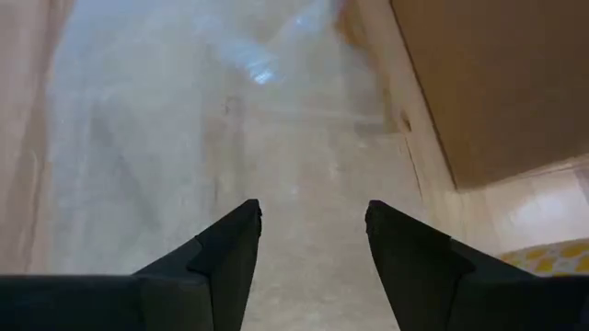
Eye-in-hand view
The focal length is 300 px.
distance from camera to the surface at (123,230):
17.4 centimetres.
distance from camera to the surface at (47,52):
20.1 centimetres.
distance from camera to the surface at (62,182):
17.6 centimetres.
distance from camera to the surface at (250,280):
9.0 centimetres.
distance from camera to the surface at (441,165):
22.0 centimetres.
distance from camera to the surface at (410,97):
23.6 centimetres.
